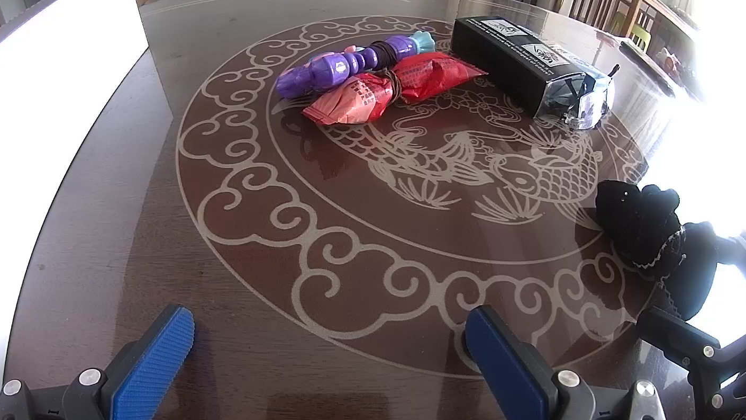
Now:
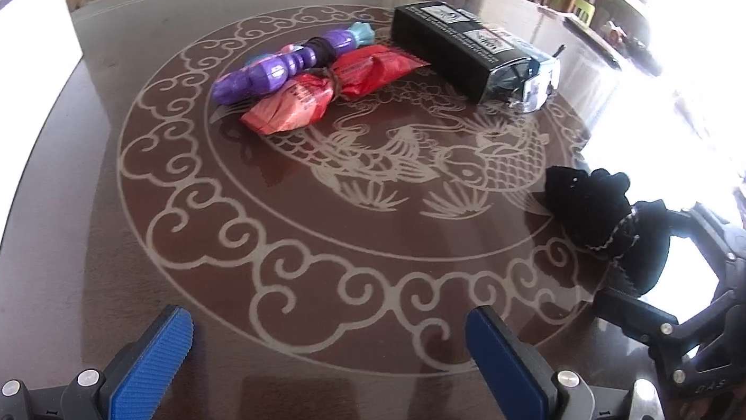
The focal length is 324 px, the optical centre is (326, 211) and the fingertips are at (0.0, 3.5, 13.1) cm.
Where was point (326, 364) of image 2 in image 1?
[363, 352]
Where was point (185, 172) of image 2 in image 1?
[243, 156]
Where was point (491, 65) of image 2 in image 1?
[547, 78]
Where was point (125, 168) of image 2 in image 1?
[183, 148]
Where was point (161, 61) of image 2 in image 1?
[227, 56]
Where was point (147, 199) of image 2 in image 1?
[203, 177]
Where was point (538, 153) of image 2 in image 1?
[591, 169]
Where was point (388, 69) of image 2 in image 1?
[447, 74]
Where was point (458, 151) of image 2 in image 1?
[513, 160]
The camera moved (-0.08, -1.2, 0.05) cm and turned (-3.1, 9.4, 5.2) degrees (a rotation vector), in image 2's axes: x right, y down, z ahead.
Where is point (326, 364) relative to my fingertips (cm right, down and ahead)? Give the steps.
Match in image 1: (363, 352)
Lens distortion: small
With the camera's turn undone = (363, 352) rotated by (3.1, -9.4, -5.2) degrees = (321, 329)
Parallax in y = 329 - 364 = -35 px
Pixels from centre = 329 - 211 = 118 px
Depth = (focal length × move down - pixels from centre × move ahead) / parallax = (324 × (-1.2) - 118 × 0.05) / (-35) = (-388.8 - 5.9) / (-35) = -394.7 / (-35) = 11.3 cm
Right of the camera ≈ 0.0 cm
Down from the camera ≈ 5.8 cm
Offset = (right, down, depth) - fingertips = (0.0, 5.8, 11.3) - (0.0, 3.5, 13.1) = (0.0, 2.3, -1.8) cm
Between the fingers? maybe
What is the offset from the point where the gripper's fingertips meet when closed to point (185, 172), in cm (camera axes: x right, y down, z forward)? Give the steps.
Match in image 1: (243, 156)
Lens distortion: small
With the camera's turn undone = (243, 156) rotated by (3.1, -9.4, -5.2) degrees = (176, 145)
Parallax in y = 145 - 172 = -27 px
Pixels from centre = 145 - 211 = -66 px
Depth = (focal length × move down - pixels from centre × move ahead) / parallax = (324 × (-1.2) - (-66) × 0.05) / (-27) = (-388.8 - (-3.3)) / (-27) = -385.5 / (-27) = 14.3 cm
Right of the camera ≈ -6.7 cm
Down from the camera ≈ -1.9 cm
Offset = (right, down, depth) - fingertips = (-6.7, -1.9, 14.3) - (0.0, 3.5, 13.1) = (-6.7, -5.4, 1.2) cm
Between the fingers? no
